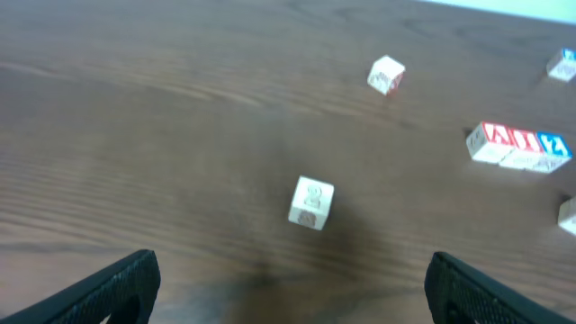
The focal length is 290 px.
1. depth of pixel 8,168
Around 258 mm
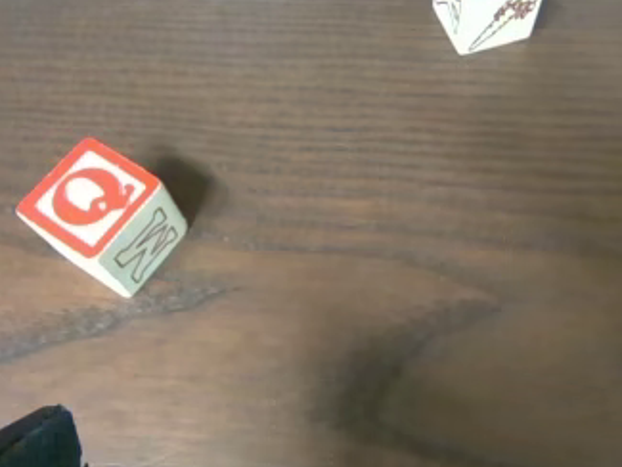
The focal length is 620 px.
2. depth of pixel 333,67
Around 229 mm
